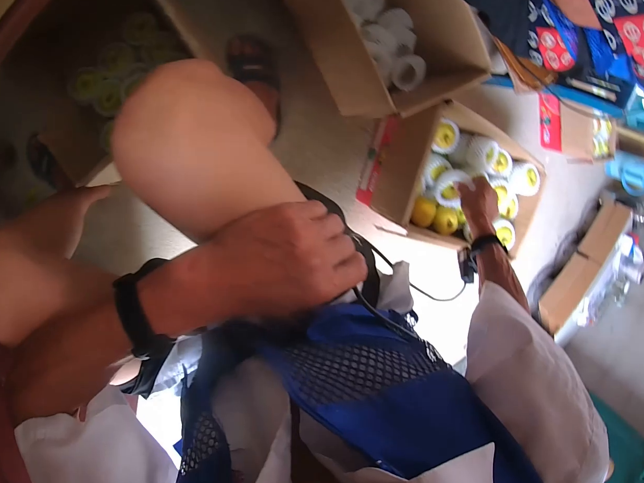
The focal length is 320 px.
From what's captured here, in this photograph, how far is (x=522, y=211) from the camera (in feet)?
2.42

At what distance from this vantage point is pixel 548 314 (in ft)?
3.64

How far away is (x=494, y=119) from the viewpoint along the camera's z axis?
0.94 meters

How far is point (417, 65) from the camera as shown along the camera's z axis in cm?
60.5

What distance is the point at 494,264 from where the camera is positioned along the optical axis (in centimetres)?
47.2

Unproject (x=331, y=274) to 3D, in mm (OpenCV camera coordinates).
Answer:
(8, 25, 244)

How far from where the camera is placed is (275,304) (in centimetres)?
23.0

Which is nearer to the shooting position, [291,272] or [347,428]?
[347,428]

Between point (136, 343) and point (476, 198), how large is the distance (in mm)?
592

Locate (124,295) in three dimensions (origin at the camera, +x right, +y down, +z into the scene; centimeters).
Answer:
(-15.5, 4.4, 21.5)

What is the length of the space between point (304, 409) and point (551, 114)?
3.991 ft

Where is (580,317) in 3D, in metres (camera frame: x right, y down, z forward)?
(1.189, 0.351, 1.080)

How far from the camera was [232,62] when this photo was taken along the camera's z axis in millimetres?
589

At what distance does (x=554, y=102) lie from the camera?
0.82 m

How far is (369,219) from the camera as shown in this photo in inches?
31.93

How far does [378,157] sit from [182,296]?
59.0 centimetres

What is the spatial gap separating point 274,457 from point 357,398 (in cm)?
7.2

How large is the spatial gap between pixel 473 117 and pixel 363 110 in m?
0.23

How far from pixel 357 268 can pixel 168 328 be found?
0.16 m
